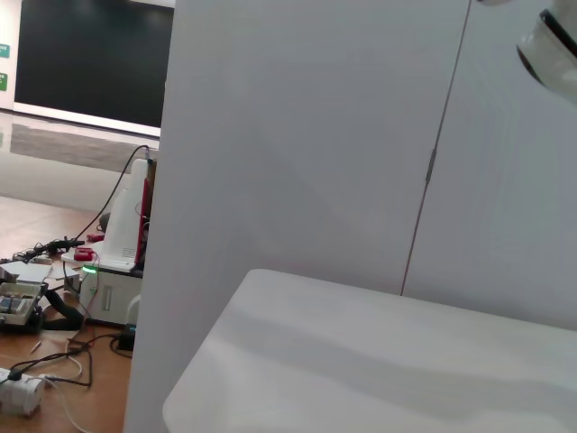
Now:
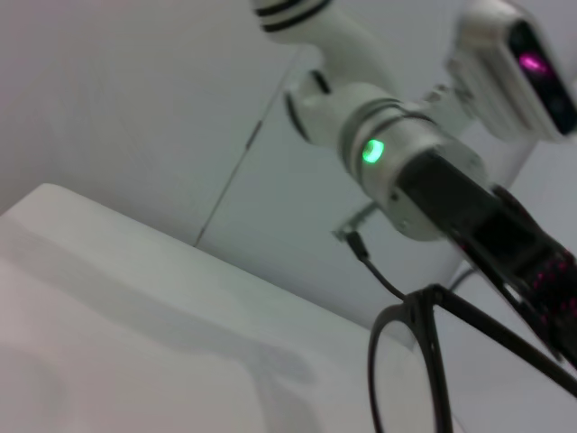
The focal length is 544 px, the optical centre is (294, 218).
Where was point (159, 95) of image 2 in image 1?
[329, 158]
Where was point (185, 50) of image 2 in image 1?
[342, 108]
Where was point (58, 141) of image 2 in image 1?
[252, 228]
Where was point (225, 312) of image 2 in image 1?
[462, 357]
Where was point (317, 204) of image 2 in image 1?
[524, 218]
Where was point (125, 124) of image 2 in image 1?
[306, 195]
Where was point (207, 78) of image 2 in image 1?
[370, 126]
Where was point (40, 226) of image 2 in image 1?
[259, 309]
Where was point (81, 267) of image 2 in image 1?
[307, 338]
